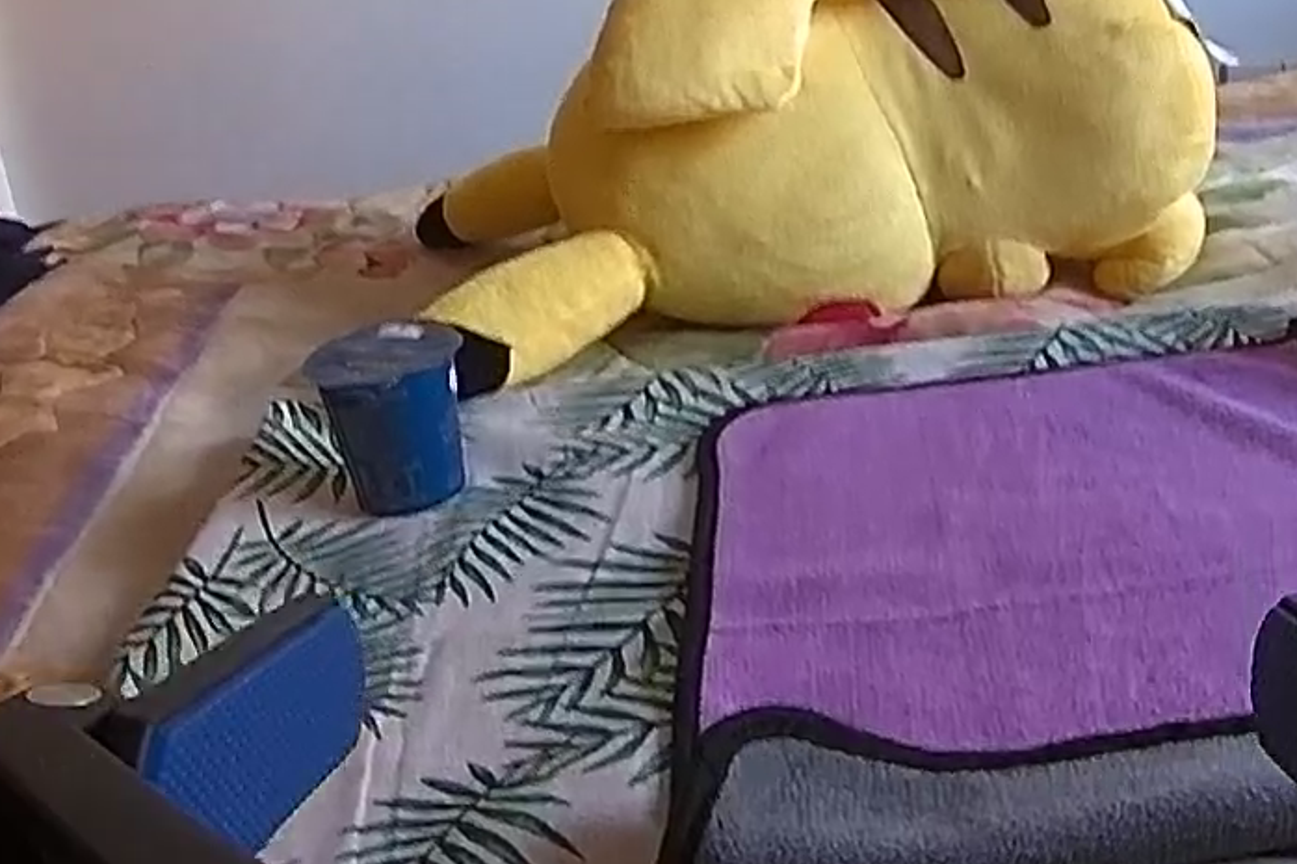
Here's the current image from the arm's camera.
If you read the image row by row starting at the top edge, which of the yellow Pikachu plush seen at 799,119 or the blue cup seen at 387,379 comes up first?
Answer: the yellow Pikachu plush
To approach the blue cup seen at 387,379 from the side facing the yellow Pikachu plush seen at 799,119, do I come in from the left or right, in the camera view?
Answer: right
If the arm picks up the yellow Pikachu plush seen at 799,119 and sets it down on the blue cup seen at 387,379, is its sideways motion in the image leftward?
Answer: yes
